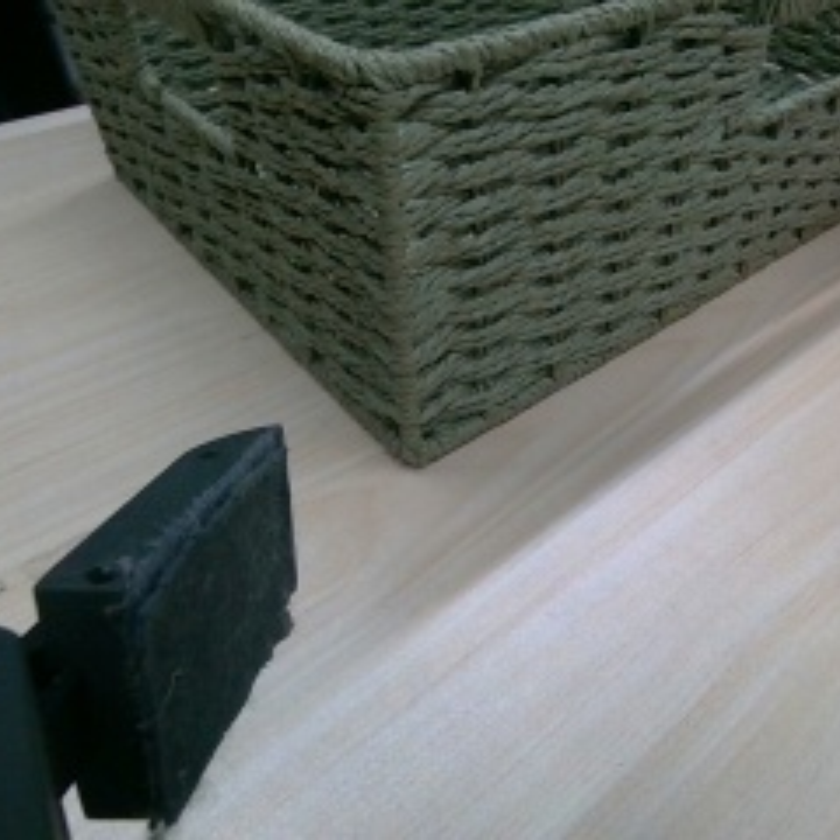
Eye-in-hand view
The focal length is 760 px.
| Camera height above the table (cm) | 18 |
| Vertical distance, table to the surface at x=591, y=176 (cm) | 7 |
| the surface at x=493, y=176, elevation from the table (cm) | 9 |
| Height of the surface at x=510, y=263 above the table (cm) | 6 |
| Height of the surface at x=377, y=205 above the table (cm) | 9 |
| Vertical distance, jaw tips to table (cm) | 10 |
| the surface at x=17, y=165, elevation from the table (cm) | 0 |
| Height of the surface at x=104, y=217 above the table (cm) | 0 |
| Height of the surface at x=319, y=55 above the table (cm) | 12 |
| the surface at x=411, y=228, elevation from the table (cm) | 8 |
